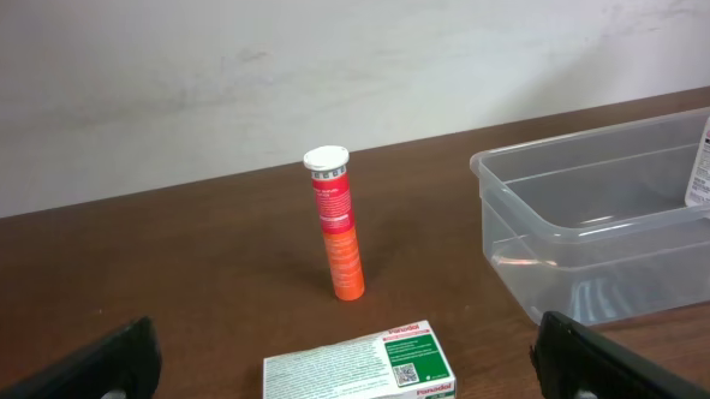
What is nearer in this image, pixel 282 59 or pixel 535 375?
pixel 535 375

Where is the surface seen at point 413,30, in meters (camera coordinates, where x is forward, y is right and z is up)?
(0.570, 0.086, 0.248)

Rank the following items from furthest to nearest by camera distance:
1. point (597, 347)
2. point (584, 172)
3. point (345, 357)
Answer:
point (584, 172) → point (345, 357) → point (597, 347)

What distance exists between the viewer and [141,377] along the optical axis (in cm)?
8.7

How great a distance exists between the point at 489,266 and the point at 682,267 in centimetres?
14.0

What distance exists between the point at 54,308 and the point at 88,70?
0.33m

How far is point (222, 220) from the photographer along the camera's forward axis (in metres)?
0.51

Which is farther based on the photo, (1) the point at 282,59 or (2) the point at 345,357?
(1) the point at 282,59

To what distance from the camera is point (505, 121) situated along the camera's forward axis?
65.6 centimetres

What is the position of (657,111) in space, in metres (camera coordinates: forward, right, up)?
(0.619, 0.482, 0.141)

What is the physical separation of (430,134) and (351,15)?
0.22 m

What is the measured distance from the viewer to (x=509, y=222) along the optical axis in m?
0.29

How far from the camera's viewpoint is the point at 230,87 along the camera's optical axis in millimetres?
569

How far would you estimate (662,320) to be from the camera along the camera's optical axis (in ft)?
0.95

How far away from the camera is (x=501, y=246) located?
1.087 feet

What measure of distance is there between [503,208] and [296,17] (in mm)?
409

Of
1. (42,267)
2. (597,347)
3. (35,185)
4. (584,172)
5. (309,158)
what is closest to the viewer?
(597,347)

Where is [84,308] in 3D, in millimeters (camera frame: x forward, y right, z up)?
(391, -275, -111)

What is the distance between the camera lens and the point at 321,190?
0.29 m

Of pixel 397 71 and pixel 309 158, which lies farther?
pixel 397 71

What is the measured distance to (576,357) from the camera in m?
0.08

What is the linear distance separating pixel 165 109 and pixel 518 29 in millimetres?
545

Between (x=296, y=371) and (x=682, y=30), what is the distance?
0.78m
